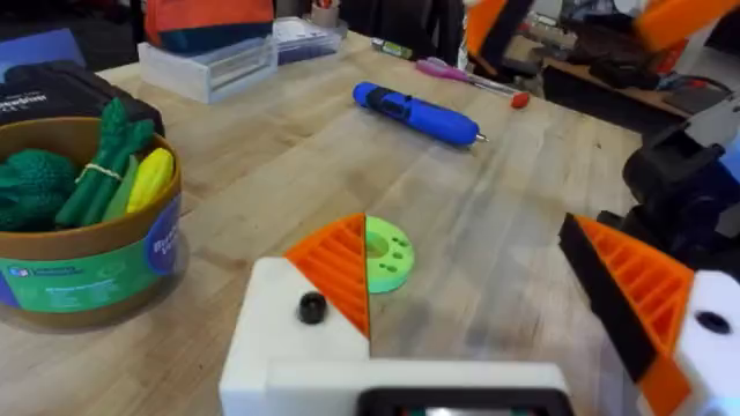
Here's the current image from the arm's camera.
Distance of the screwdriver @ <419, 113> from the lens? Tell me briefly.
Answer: It's about 62.3 centimeters away.
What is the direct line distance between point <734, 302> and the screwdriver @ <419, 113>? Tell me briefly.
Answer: Straight line: 51.2 centimeters.
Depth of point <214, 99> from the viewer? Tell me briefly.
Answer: It's about 59.2 centimeters away.
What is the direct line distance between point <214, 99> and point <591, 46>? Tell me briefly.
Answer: Roughly 154.7 centimeters in a straight line.
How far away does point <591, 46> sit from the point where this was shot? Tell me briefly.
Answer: About 160.3 centimeters.
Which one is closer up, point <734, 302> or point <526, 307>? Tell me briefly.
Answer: That would be point <734, 302>.
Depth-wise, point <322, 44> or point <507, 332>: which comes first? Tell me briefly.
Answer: Point <507, 332> is closer.
